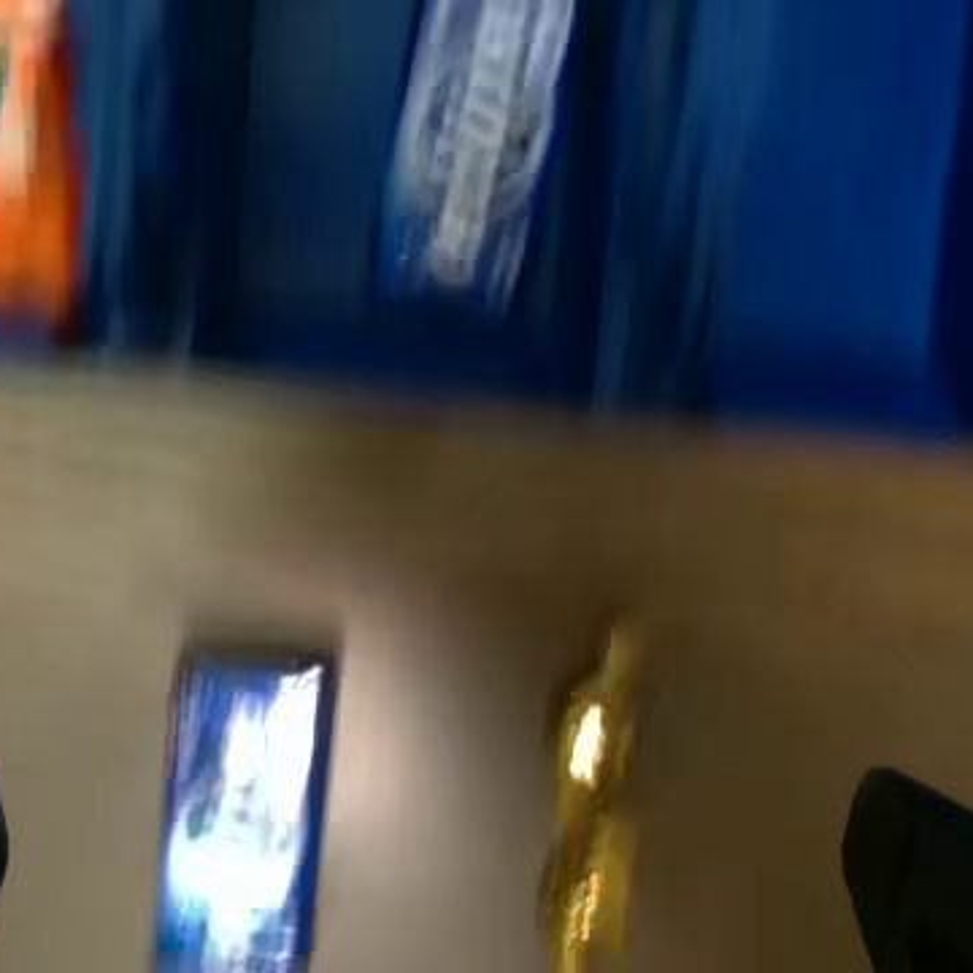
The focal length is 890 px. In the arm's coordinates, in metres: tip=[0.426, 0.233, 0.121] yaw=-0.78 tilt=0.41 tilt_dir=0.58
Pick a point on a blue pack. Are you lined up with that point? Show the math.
Blue pack: pixel (244, 809)
Spot straight below the gripper: (393, 563)
Offset right in the image ~ -0.035 m
Offset up in the image ~ -0.054 m
Image right, in the arm's axes = (cos(yaw), sin(yaw)) = (cos(-0.78), sin(-0.78)) = (0.711, -0.703)
Image up, in the arm's axes = (-sin(yaw), cos(yaw)) = (0.703, 0.711)
Move = offset right * image right + offset up * image up = -0.035 * (0.711, -0.703) + (-0.054) * (0.703, 0.711) = (-0.063, -0.014) m
Target = tip + move = (0.426, 0.233) + (-0.063, -0.014) = (0.363, 0.219) m
Length of the move = sqrt((-0.063)**2 + (-0.014)**2) = 0.065 m
Lined up (within 0.02 m)? 0.065 >= 0.02, so no
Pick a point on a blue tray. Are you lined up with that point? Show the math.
Blue tray: pixel (793, 341)
Spot straight below the gripper: (393, 563)
Offset right in the image ~ 0.104 m
Offset up in the image ~ 0.060 m
Image right, in the arm's axes = (cos(yaw), sin(yaw)) = (cos(-0.78), sin(-0.78)) = (0.711, -0.703)
Image up, in the arm's axes = (-sin(yaw), cos(yaw)) = (0.703, 0.711)
Move = offset right * image right + offset up * image up = 0.104 * (0.711, -0.703) + 0.060 * (0.703, 0.711) = (0.116, -0.030) m
Target = tip + move = (0.426, 0.233) + (0.116, -0.030) = (0.542, 0.203) m
Length of the move = sqrt(0.116**2 + (-0.030)**2) = 0.120 m
Lined up (within 0.02 m)? 0.120 >= 0.02, so no
